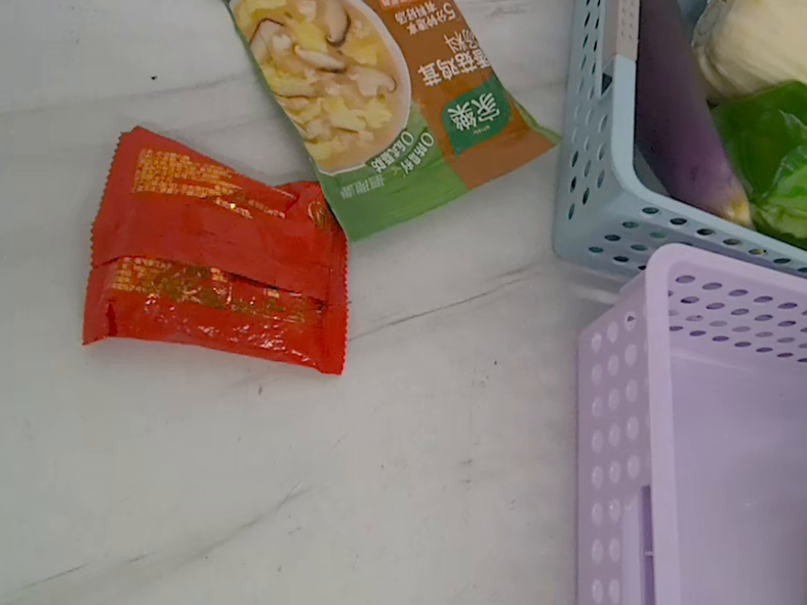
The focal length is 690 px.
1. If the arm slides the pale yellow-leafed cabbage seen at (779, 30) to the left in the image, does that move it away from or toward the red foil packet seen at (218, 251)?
toward
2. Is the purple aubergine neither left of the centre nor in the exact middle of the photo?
yes
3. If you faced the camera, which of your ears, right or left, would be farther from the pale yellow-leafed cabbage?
right
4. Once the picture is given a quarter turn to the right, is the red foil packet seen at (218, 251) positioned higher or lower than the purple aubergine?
higher
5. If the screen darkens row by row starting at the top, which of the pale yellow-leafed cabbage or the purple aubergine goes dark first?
the pale yellow-leafed cabbage
